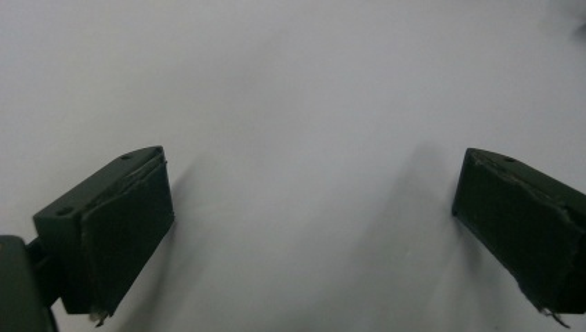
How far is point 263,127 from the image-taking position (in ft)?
0.361

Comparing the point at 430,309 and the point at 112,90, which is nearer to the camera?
the point at 430,309

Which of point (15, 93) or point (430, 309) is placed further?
point (15, 93)

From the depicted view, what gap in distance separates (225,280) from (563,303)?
0.081 meters

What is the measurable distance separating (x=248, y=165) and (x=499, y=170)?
0.242 feet

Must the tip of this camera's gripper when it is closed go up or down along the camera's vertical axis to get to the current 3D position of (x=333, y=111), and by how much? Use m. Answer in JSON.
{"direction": "up", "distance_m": 0.023}

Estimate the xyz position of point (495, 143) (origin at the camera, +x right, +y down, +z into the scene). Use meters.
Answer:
(0.075, -0.009, 0.110)

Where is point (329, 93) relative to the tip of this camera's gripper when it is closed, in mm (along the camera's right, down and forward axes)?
(4, -30, 5)

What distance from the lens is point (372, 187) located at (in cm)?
10.2

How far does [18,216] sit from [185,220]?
2.14 inches

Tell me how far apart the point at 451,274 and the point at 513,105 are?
0.238 feet

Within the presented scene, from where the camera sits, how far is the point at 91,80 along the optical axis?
117 mm

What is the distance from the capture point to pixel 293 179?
0.337ft

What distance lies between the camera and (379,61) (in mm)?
123

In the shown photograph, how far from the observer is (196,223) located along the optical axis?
0.097 m

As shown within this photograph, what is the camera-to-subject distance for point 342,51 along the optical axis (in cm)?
12.4

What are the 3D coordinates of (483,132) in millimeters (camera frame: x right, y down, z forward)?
(71, -13, 112)

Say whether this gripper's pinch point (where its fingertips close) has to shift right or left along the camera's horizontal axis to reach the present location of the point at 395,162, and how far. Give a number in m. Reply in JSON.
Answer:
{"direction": "right", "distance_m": 0.027}

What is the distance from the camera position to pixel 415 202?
101 mm

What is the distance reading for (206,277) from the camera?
0.090 m

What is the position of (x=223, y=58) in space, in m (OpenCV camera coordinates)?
(-0.028, -0.044, 0.122)

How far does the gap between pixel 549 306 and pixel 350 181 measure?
0.191 ft

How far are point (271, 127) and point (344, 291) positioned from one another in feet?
0.197

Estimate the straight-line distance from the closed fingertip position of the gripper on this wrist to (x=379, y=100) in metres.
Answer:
0.036
